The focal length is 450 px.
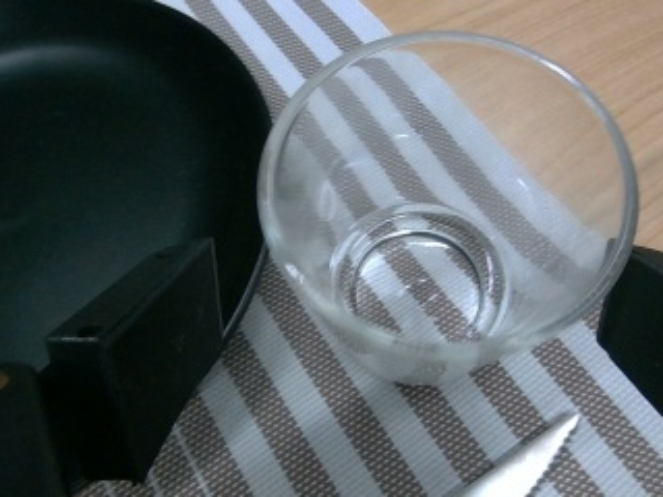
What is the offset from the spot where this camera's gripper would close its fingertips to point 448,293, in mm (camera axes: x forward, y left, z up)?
(51, -24, -9)

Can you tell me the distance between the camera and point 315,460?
0.482 ft

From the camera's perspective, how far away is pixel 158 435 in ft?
0.240

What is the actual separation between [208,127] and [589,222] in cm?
14.4

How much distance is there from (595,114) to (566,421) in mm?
97

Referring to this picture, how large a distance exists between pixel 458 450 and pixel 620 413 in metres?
0.056

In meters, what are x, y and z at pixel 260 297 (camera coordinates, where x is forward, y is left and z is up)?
(0.170, 0.026, -0.018)

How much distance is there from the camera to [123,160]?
0.626 ft

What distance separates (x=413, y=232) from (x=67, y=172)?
14.3cm

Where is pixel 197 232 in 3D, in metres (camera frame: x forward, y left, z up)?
(0.173, 0.049, 0.006)

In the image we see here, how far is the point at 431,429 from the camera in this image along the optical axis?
5.77 inches

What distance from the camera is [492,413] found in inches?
5.75

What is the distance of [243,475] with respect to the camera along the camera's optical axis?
0.148 meters

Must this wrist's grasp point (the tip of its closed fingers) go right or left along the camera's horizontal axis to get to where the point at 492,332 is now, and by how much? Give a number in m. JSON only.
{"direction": "right", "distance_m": 0.037}

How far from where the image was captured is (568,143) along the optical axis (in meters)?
0.111

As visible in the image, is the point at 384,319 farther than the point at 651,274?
Yes

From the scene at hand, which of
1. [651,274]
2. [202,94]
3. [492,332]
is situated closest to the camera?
[651,274]

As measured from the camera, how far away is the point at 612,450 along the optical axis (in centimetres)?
13.8

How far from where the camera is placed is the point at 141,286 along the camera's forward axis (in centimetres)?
7.4

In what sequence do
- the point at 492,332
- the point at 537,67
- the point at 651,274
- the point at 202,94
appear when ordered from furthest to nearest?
the point at 202,94
the point at 492,332
the point at 537,67
the point at 651,274

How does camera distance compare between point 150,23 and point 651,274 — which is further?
point 150,23

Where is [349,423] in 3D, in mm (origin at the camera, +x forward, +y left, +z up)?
(150, -6, -59)

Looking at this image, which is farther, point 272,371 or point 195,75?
point 195,75

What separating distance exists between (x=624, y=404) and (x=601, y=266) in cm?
9.0

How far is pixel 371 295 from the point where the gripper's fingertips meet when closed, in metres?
0.054

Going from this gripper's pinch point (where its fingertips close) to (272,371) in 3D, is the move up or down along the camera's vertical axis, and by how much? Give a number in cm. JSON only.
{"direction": "down", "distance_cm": 3.6}
